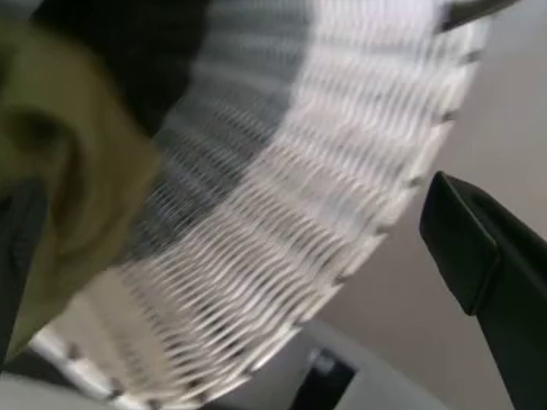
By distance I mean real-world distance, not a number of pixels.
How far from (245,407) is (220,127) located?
66.5 centimetres

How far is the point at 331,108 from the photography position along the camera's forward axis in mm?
395

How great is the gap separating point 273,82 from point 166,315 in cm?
21.6

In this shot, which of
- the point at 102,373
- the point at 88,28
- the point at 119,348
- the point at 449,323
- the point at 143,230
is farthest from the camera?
the point at 449,323

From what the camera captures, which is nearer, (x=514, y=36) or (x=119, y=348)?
(x=119, y=348)

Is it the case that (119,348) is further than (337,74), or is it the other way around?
(337,74)

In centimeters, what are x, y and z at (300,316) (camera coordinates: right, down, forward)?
(1.5, 7.2, 33.2)

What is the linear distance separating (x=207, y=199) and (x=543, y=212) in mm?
570

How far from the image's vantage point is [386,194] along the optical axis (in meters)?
0.347

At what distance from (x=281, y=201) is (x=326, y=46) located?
0.124 metres

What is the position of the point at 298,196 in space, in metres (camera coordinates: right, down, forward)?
(0.017, -0.006, 0.391)

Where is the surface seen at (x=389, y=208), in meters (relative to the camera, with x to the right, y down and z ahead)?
(0.073, 0.003, 0.341)

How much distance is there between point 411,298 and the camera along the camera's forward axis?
85.3 centimetres

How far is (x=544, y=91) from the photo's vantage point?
0.849 metres

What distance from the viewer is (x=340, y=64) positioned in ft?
1.278

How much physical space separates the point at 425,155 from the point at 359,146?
49mm

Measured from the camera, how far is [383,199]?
13.67 inches

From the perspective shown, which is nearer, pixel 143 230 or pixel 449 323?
pixel 143 230

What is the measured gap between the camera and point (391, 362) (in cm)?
84.4

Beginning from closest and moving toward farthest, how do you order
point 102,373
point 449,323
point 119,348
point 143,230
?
point 102,373 < point 119,348 < point 143,230 < point 449,323

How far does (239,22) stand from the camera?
1.526 feet

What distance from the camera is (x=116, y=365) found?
0.280 m

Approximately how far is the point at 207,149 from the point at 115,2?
0.706ft
